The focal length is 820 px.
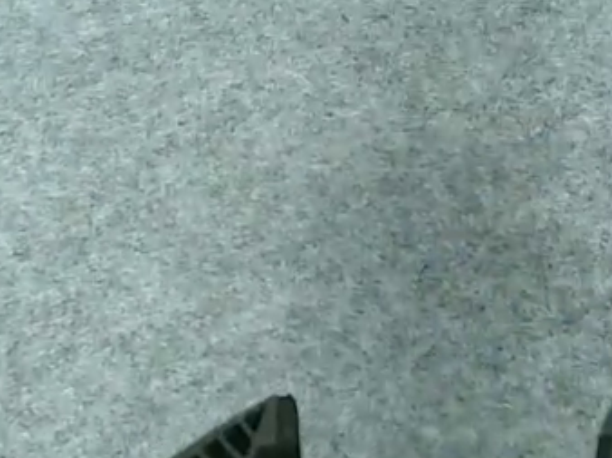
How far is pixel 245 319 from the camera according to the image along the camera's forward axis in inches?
10.85

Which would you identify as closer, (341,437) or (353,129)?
(341,437)

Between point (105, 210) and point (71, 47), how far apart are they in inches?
2.69

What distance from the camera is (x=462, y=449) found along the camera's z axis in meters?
0.254

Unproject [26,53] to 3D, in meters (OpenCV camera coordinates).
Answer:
(-0.105, -0.065, 0.319)

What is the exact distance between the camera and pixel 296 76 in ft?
1.003

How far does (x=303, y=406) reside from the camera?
0.264m

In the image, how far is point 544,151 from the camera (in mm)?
287

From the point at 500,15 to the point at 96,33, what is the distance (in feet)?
0.497

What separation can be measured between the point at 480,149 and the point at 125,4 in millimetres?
146

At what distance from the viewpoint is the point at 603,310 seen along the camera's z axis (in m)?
0.265

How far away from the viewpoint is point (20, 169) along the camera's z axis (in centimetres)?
30.2

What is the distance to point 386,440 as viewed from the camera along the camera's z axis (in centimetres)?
25.7

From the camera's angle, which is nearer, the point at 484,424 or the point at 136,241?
the point at 484,424

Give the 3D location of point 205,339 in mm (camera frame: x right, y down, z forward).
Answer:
(-34, 37, 274)

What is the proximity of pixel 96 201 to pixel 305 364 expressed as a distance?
9.5cm

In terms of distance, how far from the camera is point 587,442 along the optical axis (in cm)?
25.1

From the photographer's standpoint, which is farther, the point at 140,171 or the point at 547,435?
the point at 140,171

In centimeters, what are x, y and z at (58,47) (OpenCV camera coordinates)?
(-9.2, -6.7, 31.9)

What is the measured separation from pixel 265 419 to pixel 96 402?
16.4 centimetres

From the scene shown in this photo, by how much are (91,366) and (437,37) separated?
0.560 feet
